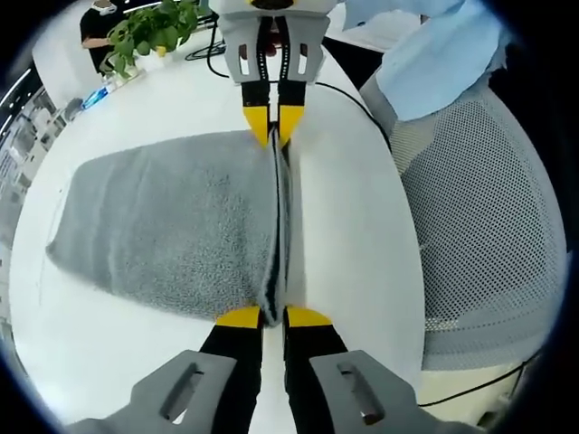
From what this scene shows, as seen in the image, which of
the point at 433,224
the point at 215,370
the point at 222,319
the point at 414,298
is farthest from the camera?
the point at 433,224

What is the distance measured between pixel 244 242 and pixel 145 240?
0.306 feet

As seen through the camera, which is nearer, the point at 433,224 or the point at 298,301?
the point at 298,301

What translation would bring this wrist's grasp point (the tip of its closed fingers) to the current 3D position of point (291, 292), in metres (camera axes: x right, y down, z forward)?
(0.009, 0.004, 0.013)

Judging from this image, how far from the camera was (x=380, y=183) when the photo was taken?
182 millimetres

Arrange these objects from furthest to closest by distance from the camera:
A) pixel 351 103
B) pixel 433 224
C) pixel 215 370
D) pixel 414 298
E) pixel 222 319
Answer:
pixel 351 103
pixel 433 224
pixel 414 298
pixel 222 319
pixel 215 370

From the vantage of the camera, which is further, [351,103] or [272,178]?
[351,103]

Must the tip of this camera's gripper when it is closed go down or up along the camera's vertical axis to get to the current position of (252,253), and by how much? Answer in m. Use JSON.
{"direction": "up", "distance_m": 0.027}

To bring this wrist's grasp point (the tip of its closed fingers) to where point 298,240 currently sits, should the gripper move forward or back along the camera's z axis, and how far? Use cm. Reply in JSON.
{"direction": "forward", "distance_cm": 3.1}

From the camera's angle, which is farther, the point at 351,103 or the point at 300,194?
the point at 351,103

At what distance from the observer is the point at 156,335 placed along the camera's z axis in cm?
11.5

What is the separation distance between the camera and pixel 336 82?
11.19 inches

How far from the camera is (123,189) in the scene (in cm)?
16.0

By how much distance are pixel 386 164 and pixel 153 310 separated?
283mm

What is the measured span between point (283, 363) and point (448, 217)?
0.686 ft

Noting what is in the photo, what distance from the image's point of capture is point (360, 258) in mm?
149

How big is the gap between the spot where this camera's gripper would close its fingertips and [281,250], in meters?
0.03

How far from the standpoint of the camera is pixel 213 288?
124 mm

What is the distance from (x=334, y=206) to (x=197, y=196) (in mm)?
121

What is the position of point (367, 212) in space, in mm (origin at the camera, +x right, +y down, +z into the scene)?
(79, -8, 167)

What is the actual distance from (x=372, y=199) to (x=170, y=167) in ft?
0.68

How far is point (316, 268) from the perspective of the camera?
14.6cm

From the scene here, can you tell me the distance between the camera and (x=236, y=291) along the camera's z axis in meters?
0.12

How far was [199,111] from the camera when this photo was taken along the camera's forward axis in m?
0.23

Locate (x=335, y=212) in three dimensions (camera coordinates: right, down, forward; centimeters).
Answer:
(4.6, -0.8, 16.6)

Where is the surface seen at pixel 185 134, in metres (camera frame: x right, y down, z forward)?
(-0.130, -0.114, 0.211)
